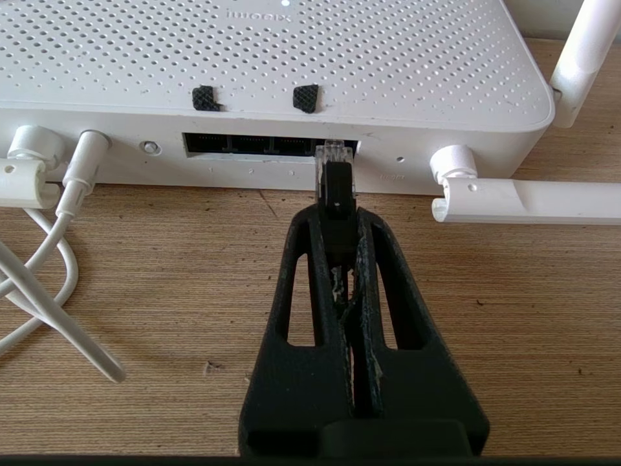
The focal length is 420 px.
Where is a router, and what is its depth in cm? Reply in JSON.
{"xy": [184, 75], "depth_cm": 13.2}
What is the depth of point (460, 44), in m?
0.152
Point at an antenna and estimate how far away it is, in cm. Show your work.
Pixel: (575, 55)
Opposite edges: (563, 48), (599, 66)
Size in pixels = sqrt((599 - 563)^2 + (66 - 48)^2) = 40 px
Real size ≈ 1.4 cm
Depth = focal length * real size / size in pixels = 420 * 1.4 / 40 = 14.7 cm
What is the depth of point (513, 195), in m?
0.128
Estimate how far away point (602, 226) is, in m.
0.157
